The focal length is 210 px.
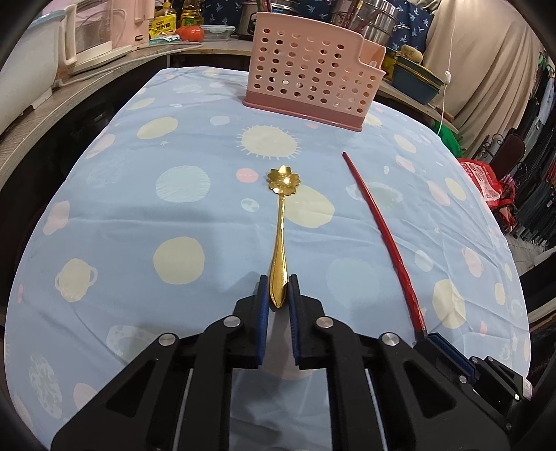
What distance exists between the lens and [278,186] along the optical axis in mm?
181

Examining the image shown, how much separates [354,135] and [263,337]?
0.29 m

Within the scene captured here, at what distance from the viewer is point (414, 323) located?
12.7 centimetres

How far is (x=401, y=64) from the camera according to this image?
1.761 feet

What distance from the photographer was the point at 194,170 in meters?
0.18

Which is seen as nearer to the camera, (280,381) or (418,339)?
(280,381)

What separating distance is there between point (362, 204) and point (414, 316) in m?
0.11

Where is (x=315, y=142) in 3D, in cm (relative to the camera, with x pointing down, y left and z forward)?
(-10.0, -4.4, 24.1)

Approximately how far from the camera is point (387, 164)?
24.9cm

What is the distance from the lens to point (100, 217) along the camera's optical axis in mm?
131

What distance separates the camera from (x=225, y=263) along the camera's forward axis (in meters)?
0.13

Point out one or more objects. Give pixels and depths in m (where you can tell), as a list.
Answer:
- red chopstick (385, 232): 0.173 m
- basket (312, 69): 0.224 m
- gold spoon (281, 215): 0.165 m
- white appliance (31, 69)

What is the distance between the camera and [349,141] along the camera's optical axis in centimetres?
26.1

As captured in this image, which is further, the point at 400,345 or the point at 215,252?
the point at 215,252

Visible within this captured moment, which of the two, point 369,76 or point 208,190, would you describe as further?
point 369,76

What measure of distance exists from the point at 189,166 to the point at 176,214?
0.06 m

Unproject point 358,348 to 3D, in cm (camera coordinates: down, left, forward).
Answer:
(4.3, -2.8, 6.2)

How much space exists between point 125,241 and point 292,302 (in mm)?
123
